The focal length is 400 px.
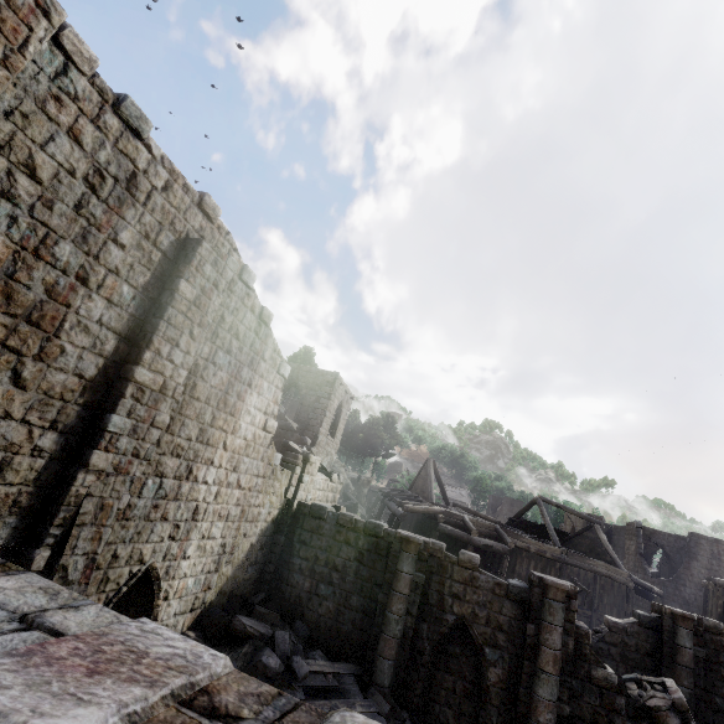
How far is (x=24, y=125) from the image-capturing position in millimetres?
5738

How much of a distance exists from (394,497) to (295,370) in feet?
39.0

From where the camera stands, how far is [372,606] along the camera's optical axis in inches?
542

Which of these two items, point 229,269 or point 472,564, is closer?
point 229,269

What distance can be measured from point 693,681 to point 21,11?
2481 centimetres

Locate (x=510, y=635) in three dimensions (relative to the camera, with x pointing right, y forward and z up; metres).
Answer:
(4.63, 12.49, -8.51)

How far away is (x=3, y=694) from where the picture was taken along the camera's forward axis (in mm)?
1202

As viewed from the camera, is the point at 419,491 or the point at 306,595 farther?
the point at 419,491

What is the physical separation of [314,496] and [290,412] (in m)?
36.0

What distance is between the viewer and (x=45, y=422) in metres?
6.81

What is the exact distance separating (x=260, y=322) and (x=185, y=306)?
3.45m

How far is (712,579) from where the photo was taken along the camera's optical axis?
22.5 metres

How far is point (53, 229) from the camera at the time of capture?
6348mm

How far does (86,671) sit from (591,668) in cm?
1506

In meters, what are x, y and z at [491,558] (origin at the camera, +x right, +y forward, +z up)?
(8.44, 25.93, -12.74)

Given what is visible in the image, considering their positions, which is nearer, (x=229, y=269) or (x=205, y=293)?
(x=205, y=293)

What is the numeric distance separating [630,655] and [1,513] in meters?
20.4

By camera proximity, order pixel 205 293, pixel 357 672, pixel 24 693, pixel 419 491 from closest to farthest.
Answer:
pixel 24 693
pixel 205 293
pixel 357 672
pixel 419 491

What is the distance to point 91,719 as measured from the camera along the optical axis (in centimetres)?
120

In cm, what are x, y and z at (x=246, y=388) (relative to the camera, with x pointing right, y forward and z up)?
(-342, 1188, -77)

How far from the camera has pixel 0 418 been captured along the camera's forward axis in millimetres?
6216

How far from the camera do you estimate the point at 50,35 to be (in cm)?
553

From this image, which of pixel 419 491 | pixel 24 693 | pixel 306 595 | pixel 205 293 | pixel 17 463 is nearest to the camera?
pixel 24 693
